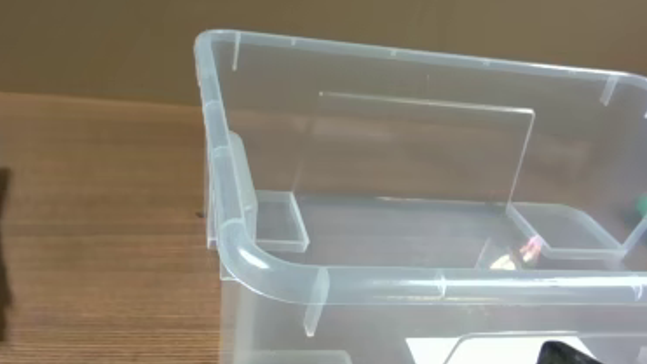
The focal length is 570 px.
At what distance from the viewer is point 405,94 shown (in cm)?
45.1

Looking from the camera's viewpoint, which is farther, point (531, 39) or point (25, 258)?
point (531, 39)

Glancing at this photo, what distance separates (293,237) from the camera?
436 mm

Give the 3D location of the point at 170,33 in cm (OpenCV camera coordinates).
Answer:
(-15.5, -14.9, 55.4)

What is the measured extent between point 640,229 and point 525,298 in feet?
1.09

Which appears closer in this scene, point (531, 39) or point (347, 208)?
point (347, 208)

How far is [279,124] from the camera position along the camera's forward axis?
17.37 inches

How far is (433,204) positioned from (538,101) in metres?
0.12

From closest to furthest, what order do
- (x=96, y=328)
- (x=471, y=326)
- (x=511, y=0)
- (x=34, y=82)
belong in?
1. (x=471, y=326)
2. (x=96, y=328)
3. (x=34, y=82)
4. (x=511, y=0)

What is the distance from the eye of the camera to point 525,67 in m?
0.47

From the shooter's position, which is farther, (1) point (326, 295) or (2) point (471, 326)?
(2) point (471, 326)

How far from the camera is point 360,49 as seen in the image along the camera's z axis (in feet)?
1.41

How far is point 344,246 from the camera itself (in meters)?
0.44

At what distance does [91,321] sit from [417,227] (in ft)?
0.90

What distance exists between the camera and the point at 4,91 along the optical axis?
0.55 metres

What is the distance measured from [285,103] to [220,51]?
65 millimetres

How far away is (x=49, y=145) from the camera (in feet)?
1.57

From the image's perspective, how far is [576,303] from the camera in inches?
8.45

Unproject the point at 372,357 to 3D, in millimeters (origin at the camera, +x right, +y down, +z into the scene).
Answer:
(18, 68, 222)

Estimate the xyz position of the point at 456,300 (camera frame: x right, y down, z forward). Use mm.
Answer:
(45, 41, 203)

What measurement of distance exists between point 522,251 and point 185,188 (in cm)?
28.3

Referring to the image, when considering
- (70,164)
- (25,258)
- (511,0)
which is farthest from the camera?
(511,0)

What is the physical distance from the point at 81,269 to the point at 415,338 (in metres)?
0.24
